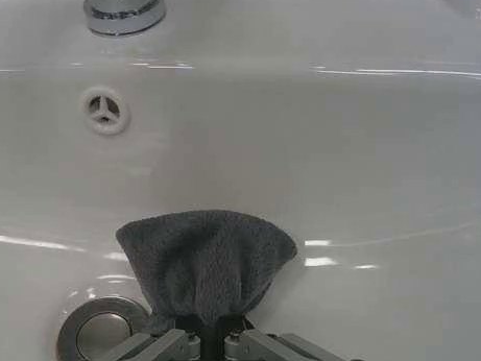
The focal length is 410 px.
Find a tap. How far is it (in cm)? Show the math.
Pixel: (124, 3)
Opposite edges: (83, 7), (165, 7)
Apparent size = 165 − 83 = 82 px
Actual size ≈ 4.7 cm
Depth = focal length × actual size / apparent size = 410 × 4.7 / 82 = 23.5 cm
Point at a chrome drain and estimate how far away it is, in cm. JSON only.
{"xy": [96, 326], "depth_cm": 26.2}
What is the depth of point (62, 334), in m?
0.259
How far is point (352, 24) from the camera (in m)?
0.223
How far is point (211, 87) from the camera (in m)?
0.208
